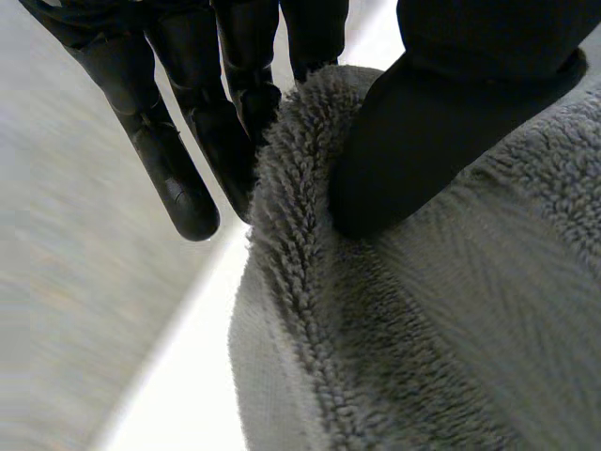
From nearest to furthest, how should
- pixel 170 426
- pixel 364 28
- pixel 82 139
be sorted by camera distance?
pixel 170 426 < pixel 82 139 < pixel 364 28

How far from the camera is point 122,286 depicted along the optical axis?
0.503 meters

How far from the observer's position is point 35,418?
1.502 feet

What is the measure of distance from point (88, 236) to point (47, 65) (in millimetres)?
215

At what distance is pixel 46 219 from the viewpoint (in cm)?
45.3

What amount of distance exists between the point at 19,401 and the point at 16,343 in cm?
7.3

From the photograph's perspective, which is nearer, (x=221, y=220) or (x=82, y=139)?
(x=82, y=139)

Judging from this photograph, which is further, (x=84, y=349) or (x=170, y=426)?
(x=84, y=349)

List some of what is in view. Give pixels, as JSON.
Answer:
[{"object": "towel", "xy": [422, 329]}]

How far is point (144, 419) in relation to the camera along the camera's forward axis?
43.6 centimetres

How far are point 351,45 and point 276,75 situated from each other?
176 millimetres

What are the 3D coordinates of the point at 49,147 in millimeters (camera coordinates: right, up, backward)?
(-311, 100, -451)

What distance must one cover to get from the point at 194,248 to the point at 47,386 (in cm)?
25.2

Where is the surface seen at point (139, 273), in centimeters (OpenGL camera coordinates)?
(-22.7, -6.3, -51.4)

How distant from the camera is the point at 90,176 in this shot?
476 millimetres

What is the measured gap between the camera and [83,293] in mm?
479

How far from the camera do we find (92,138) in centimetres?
47.5

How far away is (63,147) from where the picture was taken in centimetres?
45.9
